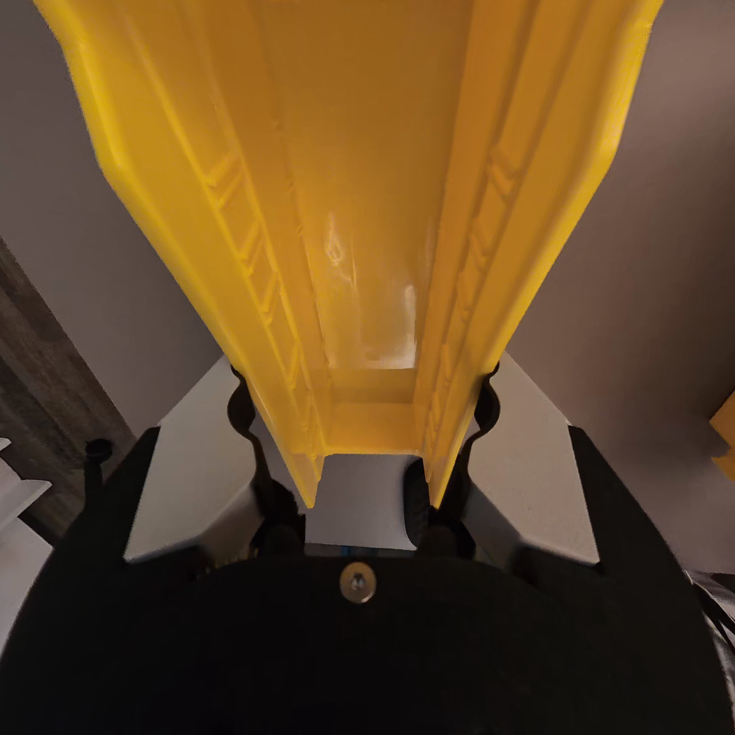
Prompt: From the camera, how far is the surface at (233, 134), in millimetres? Format: JSON
Response: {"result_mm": 101}

Prompt: Does the surface at (52, 272) lie beyond 590 mm of the camera? Format: JSON
Response: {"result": false}

Prompt: What's the straight distance from the surface at (355, 590) over to the surface at (460, 138), in millimetres? Format: JSON
Response: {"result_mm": 156}

Prompt: Tell me whether the surface at (355, 590) is closer to the camera than the surface at (460, 138). Format: JSON
Response: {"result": true}

Prompt: Is the surface at (26, 87) more than 460 mm from where the picture was taken? Format: JSON
Response: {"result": false}

Prompt: Is the surface at (54, 463) less than 3000 mm from the camera? Format: JSON
Response: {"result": true}

Prompt: What depth would a depth sensor at the camera report for the surface at (481, 283), in millimetres? Format: JSON
Response: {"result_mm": 106}

